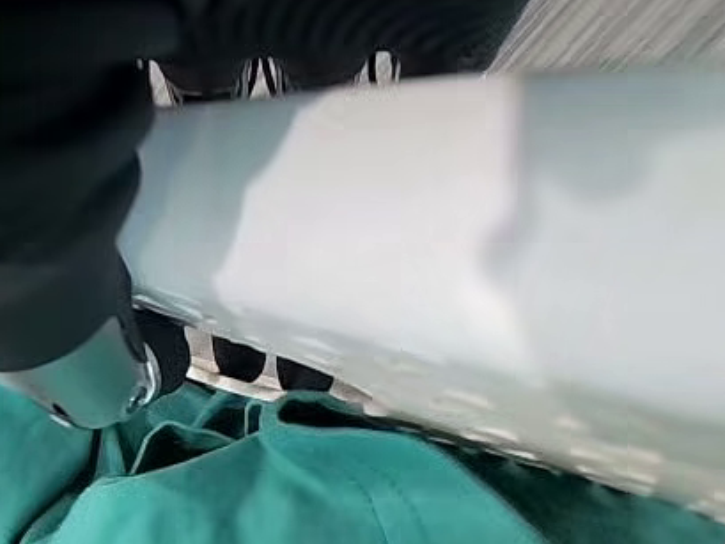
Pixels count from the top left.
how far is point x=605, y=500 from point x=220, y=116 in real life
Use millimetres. 86 mm
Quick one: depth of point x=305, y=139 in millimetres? 72 mm
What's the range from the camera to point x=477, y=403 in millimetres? 79 mm
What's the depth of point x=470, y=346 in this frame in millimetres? 68 mm
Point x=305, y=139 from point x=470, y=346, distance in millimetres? 32 mm
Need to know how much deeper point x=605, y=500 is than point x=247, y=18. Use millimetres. 28 mm
